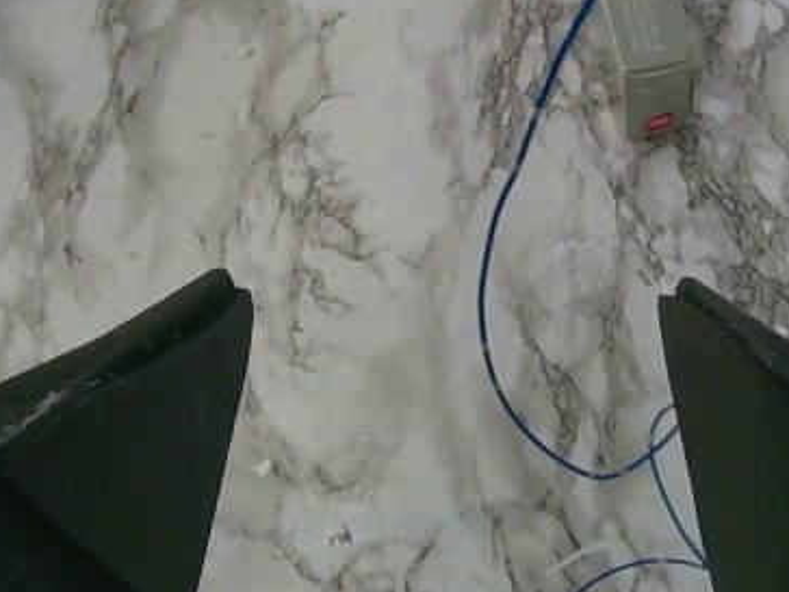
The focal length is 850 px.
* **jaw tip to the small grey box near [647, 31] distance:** 244 mm
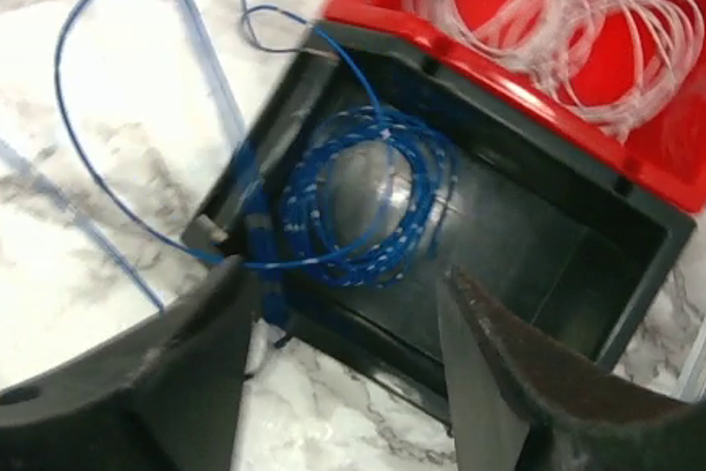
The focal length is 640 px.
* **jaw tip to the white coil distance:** 219 mm
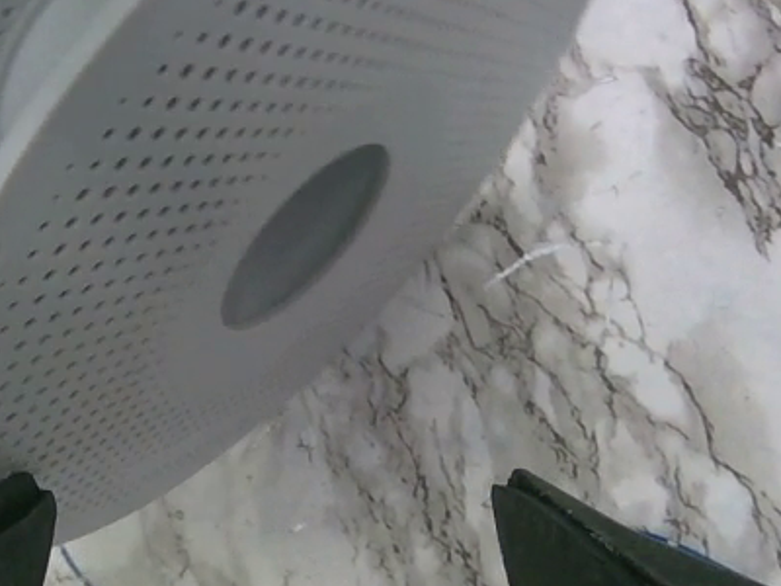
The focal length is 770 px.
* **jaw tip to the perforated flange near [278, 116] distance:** 69 mm
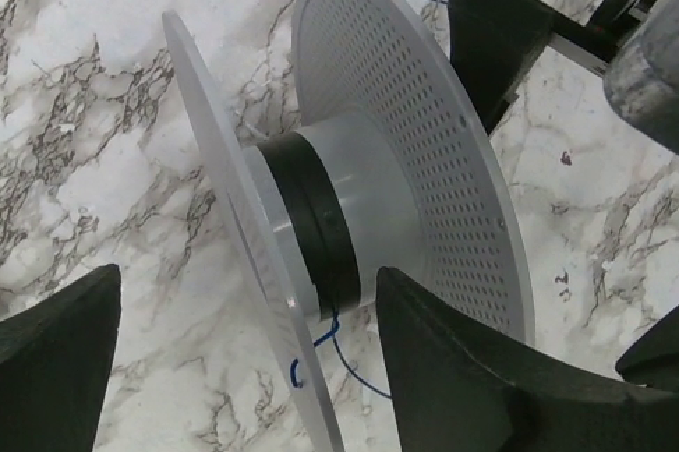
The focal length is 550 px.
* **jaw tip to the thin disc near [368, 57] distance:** 94 mm
